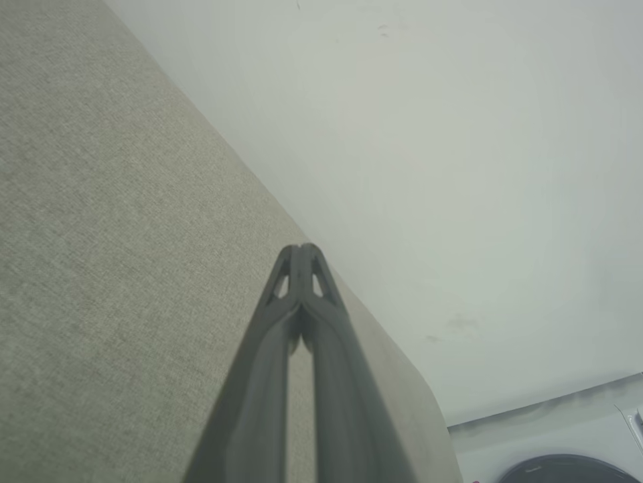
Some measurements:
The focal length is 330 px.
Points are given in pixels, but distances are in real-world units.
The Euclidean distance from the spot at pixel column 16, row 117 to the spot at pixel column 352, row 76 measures 19.2 in.
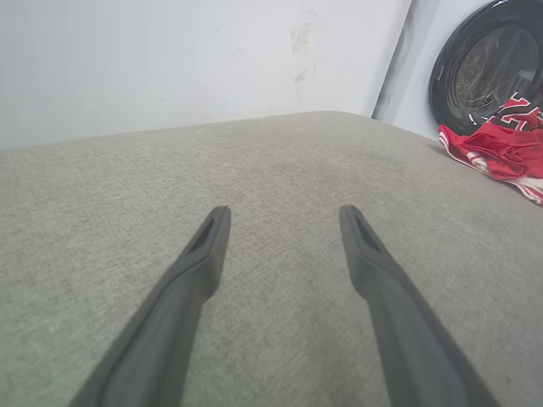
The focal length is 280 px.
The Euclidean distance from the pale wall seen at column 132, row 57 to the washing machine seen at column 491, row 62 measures 38.2 in.
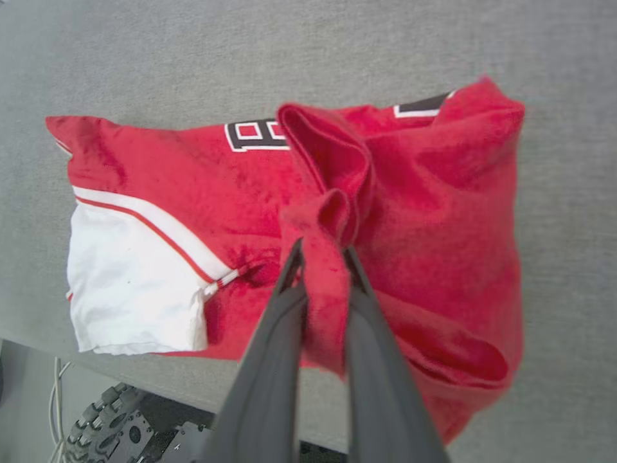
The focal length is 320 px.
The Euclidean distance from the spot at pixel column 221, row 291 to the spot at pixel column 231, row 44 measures 7.0 in.
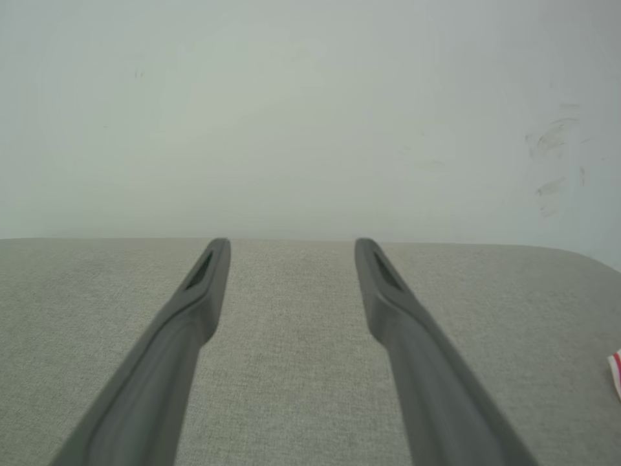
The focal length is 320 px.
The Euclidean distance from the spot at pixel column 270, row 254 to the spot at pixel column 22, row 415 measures 11.6 in.
